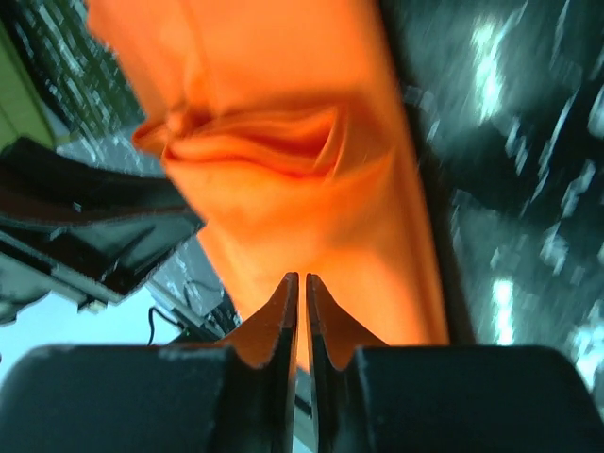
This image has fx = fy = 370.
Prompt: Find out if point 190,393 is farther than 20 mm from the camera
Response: yes

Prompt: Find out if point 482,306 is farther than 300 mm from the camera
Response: no

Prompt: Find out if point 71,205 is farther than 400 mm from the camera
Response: no

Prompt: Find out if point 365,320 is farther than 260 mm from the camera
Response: no

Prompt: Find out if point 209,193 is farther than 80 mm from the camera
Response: yes

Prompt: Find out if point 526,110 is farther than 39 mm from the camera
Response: yes

